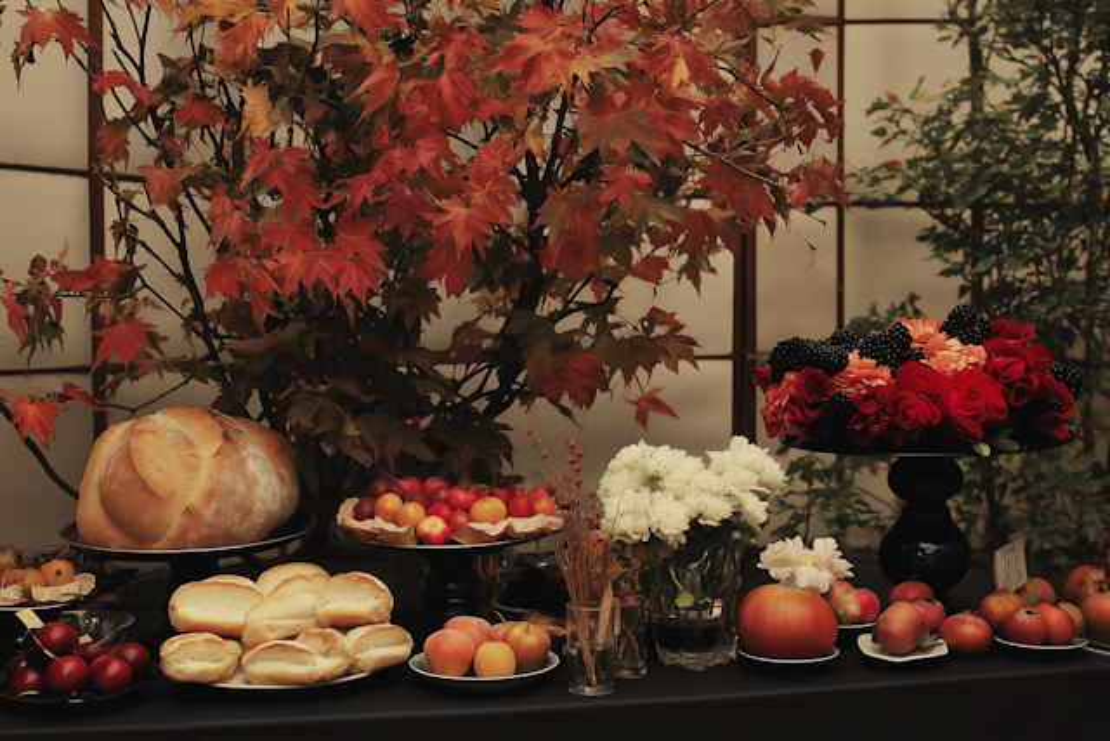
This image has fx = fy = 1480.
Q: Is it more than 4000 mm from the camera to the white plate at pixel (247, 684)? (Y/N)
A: N
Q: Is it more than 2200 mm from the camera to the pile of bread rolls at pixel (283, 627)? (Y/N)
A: N
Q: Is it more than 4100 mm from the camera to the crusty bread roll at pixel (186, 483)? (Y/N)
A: N
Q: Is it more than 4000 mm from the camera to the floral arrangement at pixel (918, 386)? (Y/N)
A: N
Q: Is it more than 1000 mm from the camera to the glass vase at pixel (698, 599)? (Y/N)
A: Y
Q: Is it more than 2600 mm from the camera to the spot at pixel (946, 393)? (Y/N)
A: N
